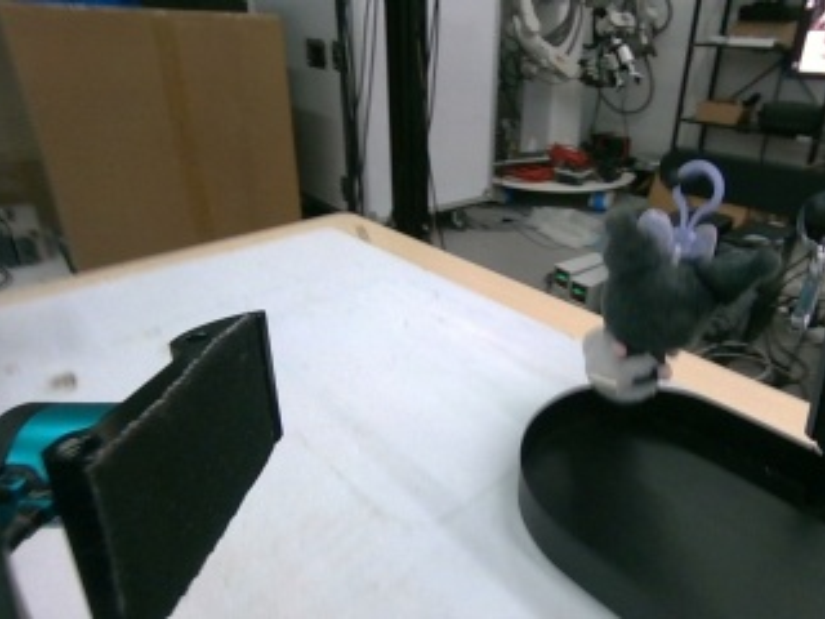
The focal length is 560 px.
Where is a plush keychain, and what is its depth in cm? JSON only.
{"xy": [674, 277], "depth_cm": 30.9}
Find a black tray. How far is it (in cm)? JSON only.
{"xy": [689, 511], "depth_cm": 32.1}
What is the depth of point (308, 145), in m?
2.48
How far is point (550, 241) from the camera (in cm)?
262.5
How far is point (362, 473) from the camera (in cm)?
34.1
